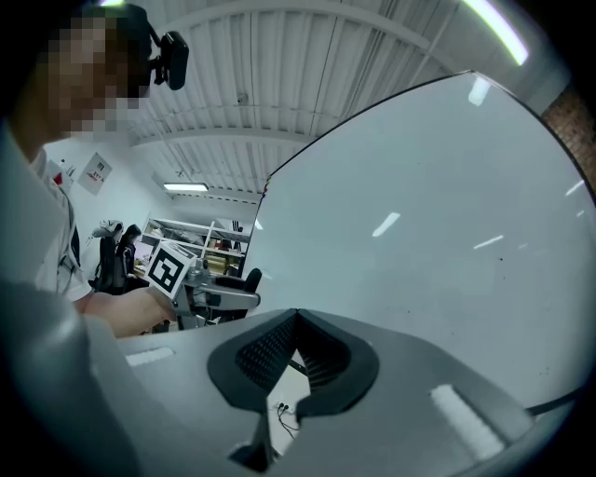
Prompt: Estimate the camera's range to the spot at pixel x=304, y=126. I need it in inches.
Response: It's about 72.7 in away.

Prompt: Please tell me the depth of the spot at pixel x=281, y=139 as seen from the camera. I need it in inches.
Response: Depth: 74.9 in.

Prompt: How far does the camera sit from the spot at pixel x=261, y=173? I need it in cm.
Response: Estimated at 272.7 cm.

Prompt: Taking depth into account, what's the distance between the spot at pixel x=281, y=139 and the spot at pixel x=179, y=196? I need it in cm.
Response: It's about 364.7 cm.

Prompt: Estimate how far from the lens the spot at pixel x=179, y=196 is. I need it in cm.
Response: Roughly 337.0 cm from the viewpoint.

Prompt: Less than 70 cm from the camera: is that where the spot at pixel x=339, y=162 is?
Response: Yes

